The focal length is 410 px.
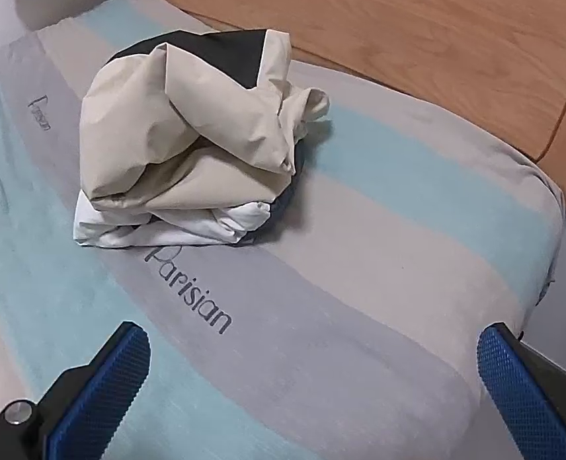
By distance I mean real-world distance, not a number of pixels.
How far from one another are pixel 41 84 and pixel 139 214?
1.930 feet

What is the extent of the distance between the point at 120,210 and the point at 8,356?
0.205m

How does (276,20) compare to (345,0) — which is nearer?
(345,0)

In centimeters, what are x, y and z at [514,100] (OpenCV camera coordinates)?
(36.1, -20.3, 53.9)

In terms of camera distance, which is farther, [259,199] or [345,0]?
[345,0]

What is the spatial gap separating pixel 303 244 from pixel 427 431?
24.4cm

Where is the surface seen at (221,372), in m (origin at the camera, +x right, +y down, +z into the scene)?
(-0.058, 0.131, 0.356)

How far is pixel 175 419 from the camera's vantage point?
1.058 feet

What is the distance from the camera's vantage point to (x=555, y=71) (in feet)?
1.532

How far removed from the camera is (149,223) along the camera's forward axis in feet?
1.511

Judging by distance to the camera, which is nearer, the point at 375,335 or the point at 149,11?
the point at 375,335

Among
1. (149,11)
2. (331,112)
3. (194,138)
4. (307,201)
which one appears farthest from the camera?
(149,11)

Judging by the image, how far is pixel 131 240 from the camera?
0.457 meters

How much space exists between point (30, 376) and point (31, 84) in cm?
72.3

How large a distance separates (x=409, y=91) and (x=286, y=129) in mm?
367

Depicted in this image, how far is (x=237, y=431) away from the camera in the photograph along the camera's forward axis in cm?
31.7

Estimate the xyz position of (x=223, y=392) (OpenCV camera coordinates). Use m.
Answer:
(-0.056, 0.145, 0.342)

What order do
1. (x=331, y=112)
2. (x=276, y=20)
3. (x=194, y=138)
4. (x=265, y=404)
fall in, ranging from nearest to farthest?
(x=265, y=404)
(x=194, y=138)
(x=331, y=112)
(x=276, y=20)

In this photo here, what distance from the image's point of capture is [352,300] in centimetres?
40.8

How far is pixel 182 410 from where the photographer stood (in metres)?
0.329

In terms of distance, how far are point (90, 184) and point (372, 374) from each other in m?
0.324

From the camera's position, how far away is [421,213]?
490 millimetres

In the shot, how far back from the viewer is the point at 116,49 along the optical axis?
0.868m
